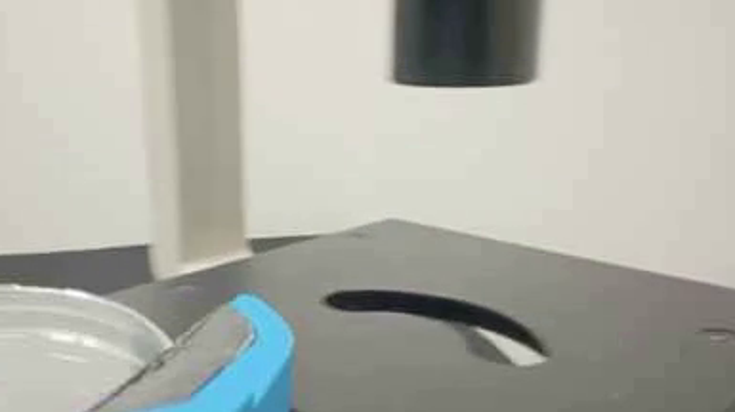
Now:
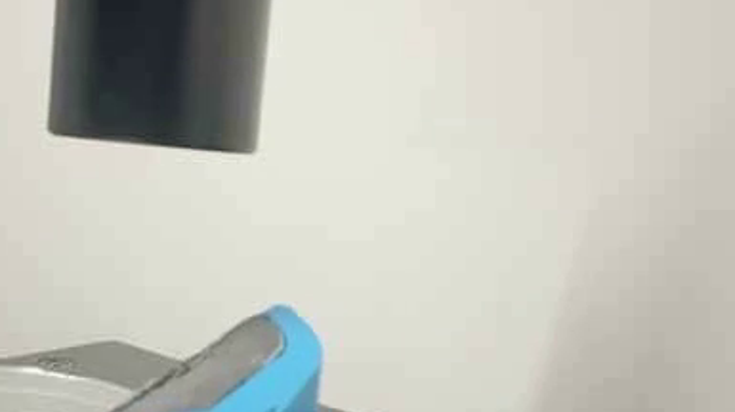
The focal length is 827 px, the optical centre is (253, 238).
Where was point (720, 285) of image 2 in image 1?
out of view
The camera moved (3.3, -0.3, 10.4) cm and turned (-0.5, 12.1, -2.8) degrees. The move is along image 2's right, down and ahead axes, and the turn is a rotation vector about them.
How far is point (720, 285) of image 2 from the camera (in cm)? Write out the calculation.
Match in image 1: out of view, so can't triangulate
Depth ≈ 56.7 cm
